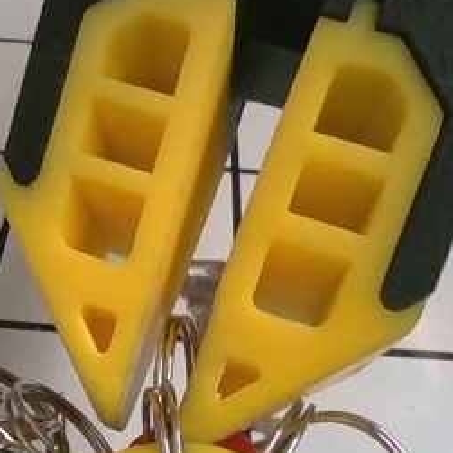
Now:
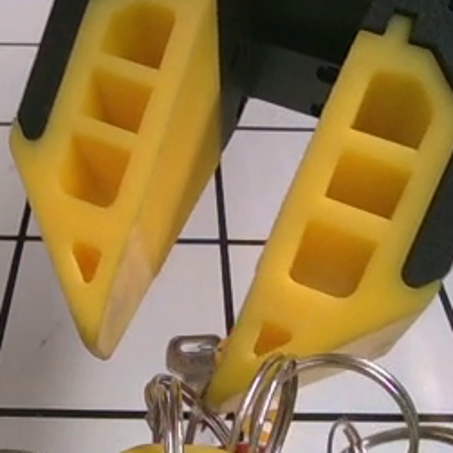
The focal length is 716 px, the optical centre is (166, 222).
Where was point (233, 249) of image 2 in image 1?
[245, 178]
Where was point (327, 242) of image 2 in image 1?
moved
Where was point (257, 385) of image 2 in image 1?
moved
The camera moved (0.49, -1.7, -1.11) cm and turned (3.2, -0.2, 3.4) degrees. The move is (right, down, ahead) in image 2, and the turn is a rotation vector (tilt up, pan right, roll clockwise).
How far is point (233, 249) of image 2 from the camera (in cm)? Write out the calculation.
In image 1: (245, 178)
Lens distortion: small
With the camera's turn undone = (245, 178) rotated by (-3.2, 0.2, -3.4) degrees = (246, 213)
Shift in y = 213 − 249 = -36 px
Pixels from centre = 213 − 222 = -9 px
Depth = (focal length × move down − pixels from centre × move ahead) ÷ shift = (716 × (-1.7) − (-9) × (-1.11)) ÷ (-36) = (-1217.2 − 9.99) ÷ (-36) = -1227.19 ÷ (-36) = 34.1 cm
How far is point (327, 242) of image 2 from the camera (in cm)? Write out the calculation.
In image 1: it moved, so can't triangulate
Estimated depth ≈ 11.0 cm
